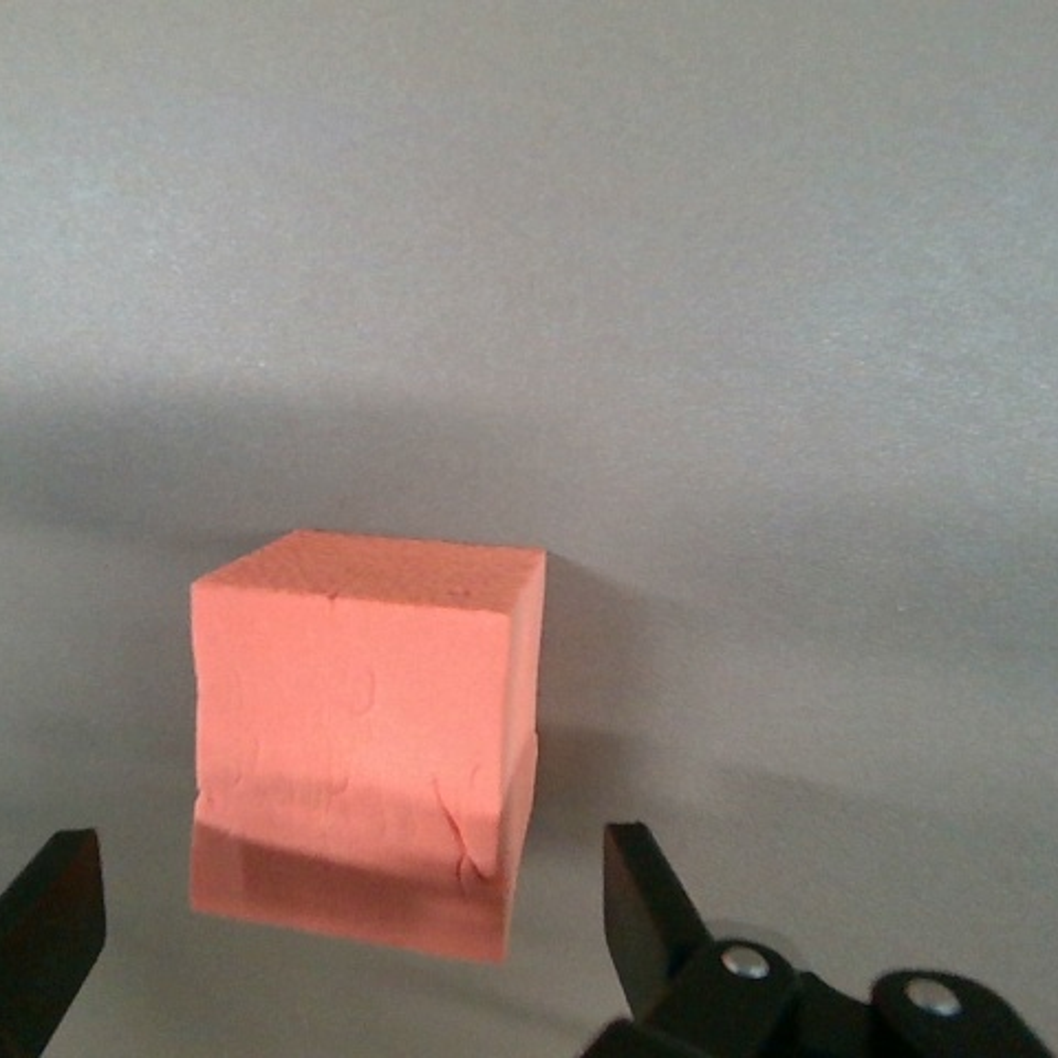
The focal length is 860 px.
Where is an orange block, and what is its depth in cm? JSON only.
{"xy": [364, 662], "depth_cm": 14.3}
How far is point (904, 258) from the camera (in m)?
0.169
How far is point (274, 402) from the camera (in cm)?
20.0
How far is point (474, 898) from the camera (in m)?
0.145
